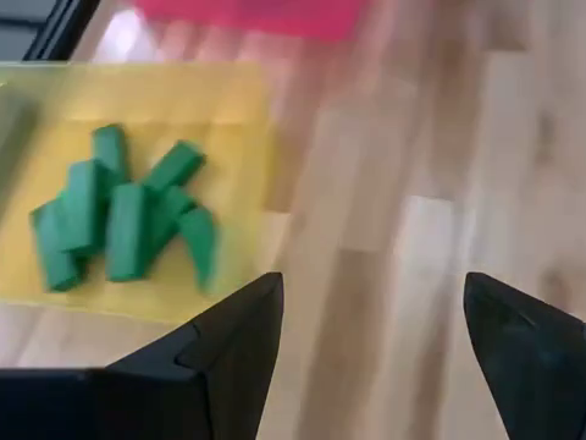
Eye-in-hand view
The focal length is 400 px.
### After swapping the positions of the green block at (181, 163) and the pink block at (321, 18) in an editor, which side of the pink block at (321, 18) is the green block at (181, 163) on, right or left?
Right.

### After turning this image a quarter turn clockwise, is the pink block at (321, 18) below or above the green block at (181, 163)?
Below.

